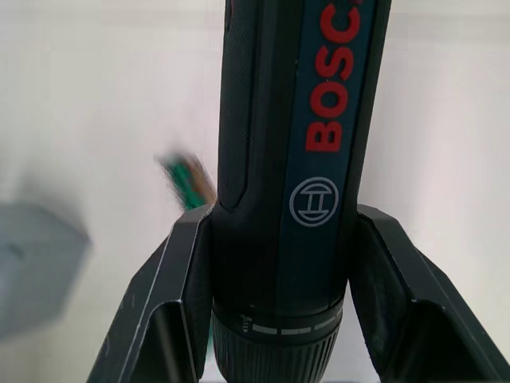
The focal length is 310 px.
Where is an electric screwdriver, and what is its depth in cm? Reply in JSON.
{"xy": [301, 59], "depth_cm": 5.8}
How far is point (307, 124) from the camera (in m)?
0.061
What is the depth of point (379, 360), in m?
0.068
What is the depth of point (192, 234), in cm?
7.2
